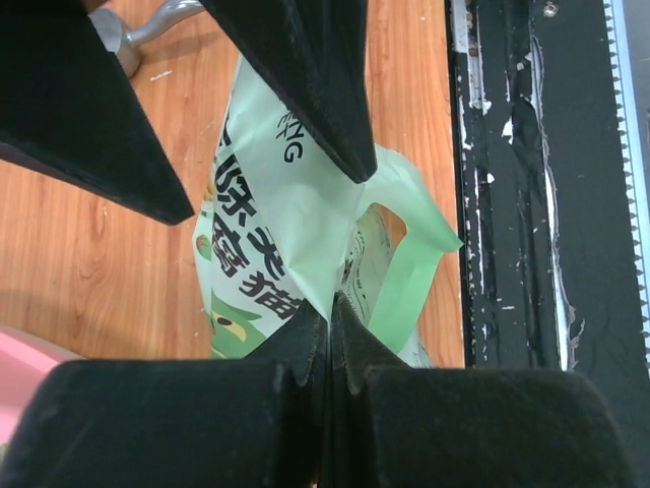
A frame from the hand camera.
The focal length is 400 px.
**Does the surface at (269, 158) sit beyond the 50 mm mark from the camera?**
Yep.

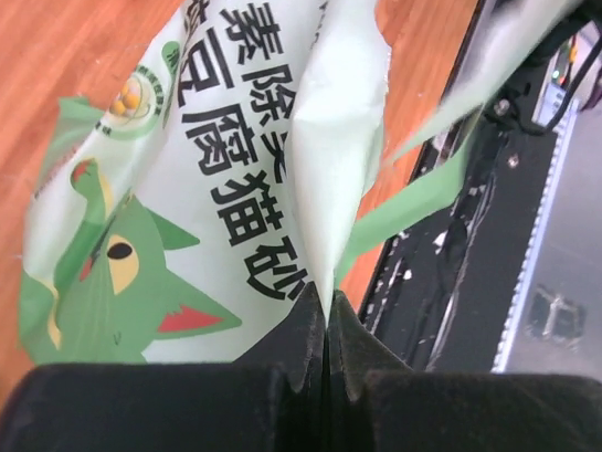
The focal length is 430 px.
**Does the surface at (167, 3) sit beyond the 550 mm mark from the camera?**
Nope.

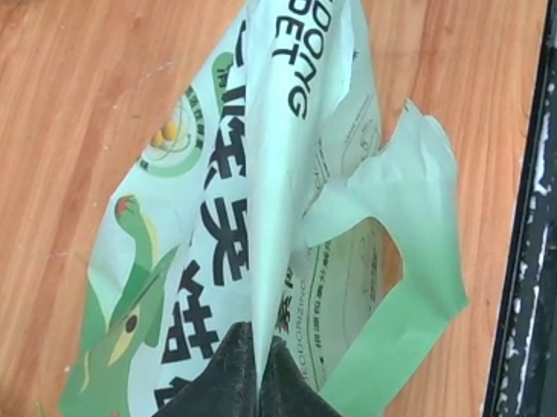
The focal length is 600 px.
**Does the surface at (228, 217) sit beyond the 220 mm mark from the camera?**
Nope.

